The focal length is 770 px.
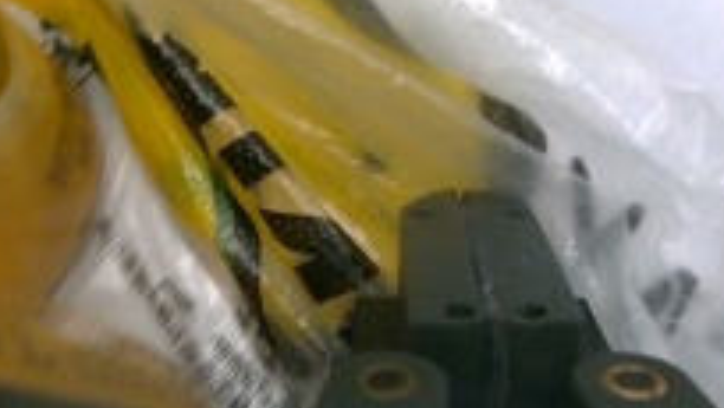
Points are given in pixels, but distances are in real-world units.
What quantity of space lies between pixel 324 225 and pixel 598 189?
39 millimetres

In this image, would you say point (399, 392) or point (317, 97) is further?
point (317, 97)

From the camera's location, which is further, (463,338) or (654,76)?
(654,76)

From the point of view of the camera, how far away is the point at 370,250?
10.4 centimetres

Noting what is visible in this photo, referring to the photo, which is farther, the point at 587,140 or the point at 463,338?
the point at 587,140

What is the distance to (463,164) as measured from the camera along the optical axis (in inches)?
4.49

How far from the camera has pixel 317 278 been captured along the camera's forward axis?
0.102 m

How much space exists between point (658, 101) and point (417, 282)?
4.7 cm

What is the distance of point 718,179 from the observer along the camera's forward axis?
0.325 feet

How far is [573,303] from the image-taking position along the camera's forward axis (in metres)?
0.078

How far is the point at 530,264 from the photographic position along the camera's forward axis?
0.283 ft

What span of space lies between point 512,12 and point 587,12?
17 mm

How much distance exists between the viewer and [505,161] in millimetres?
112

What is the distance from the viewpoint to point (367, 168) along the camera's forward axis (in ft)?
0.375

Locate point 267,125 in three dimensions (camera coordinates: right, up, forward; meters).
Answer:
(-0.014, 0.012, 0.115)

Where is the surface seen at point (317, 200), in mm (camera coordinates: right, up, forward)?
(-6, 0, 108)
